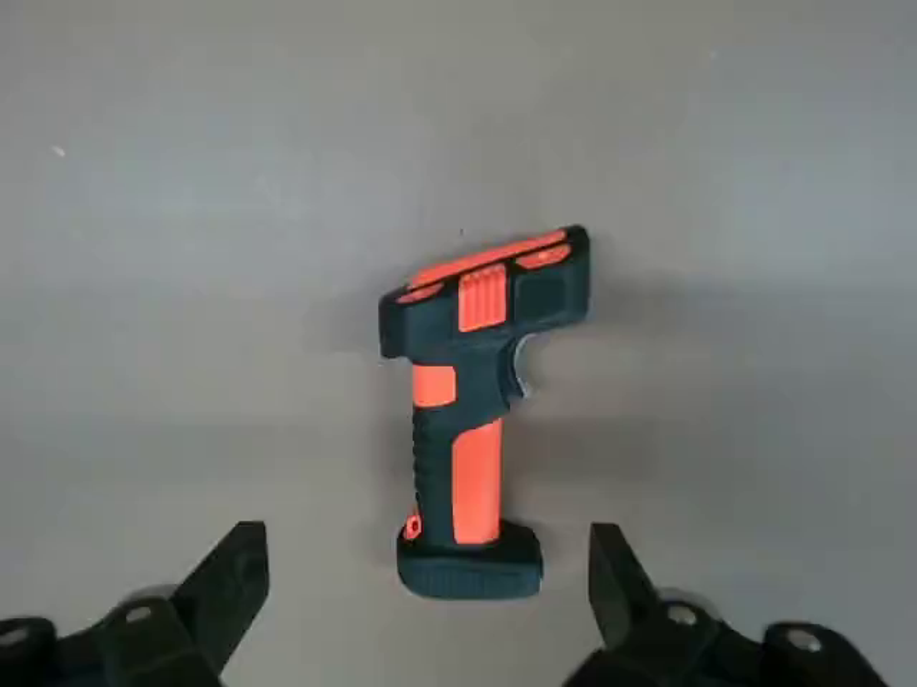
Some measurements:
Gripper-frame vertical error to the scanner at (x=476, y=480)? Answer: down by 2.7 cm
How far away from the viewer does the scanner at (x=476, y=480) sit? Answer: about 27.2 cm
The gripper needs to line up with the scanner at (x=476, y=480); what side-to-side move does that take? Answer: right by 1.4 cm
